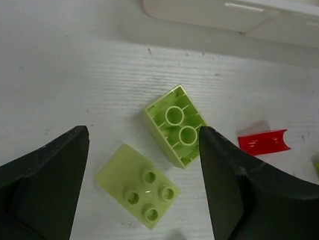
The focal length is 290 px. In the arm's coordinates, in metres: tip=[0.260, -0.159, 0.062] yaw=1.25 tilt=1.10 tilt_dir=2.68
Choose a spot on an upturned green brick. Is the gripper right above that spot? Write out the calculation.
Upturned green brick: at (176, 124)
Where the gripper would land: (128, 139)
Error right in the picture ~ 0.028 m
Error up in the picture ~ 0.008 m
Picture right, in the arm's axes = (cos(yaw), sin(yaw)) = (cos(1.25), sin(1.25)) = (0.315, 0.949)
Picture up, in the arm's axes = (-sin(yaw), cos(yaw)) = (-0.949, 0.315)
Move = error right * picture right + error up * picture up = 0.028 * (0.315, 0.949) + 0.008 * (-0.949, 0.315) = (0.001, 0.029) m
Goal = tip + move = (0.260, -0.159) + (0.001, 0.029) = (0.261, -0.130) m
Length of the move = sqrt(0.001**2 + 0.029**2) = 0.029 m
Lined up (within 0.02 m)? 0.029 >= 0.02, so no
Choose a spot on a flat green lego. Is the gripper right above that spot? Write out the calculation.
Flat green lego: at (138, 184)
Where the gripper would land: (128, 139)
Error right in the picture ~ 0.003 m
Error up in the picture ~ -0.029 m
Picture right, in the arm's axes = (cos(yaw), sin(yaw)) = (cos(1.25), sin(1.25)) = (0.315, 0.949)
Picture up, in the arm's axes = (-sin(yaw), cos(yaw)) = (-0.949, 0.315)
Move = error right * picture right + error up * picture up = 0.003 * (0.315, 0.949) + (-0.029) * (-0.949, 0.315) = (0.028, -0.006) m
Goal = tip + move = (0.260, -0.159) + (0.028, -0.006) = (0.288, -0.165) m
Length of the move = sqrt(0.028**2 + (-0.006)**2) = 0.029 m
Lined up (within 0.02 m)? 0.029 >= 0.02, so no
